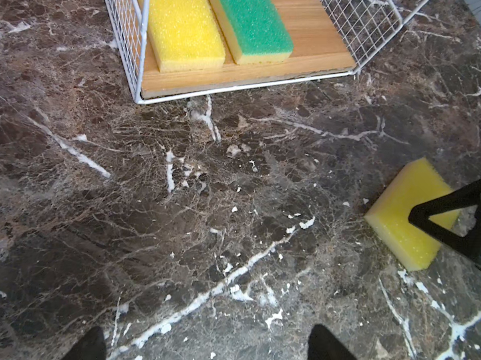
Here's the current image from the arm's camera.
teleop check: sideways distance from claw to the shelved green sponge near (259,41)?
6.5 centimetres to the right
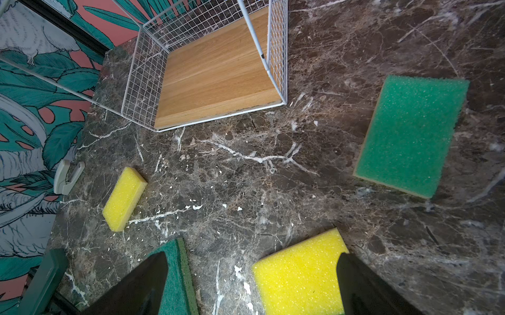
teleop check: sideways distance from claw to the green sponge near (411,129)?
17.1 centimetres to the right
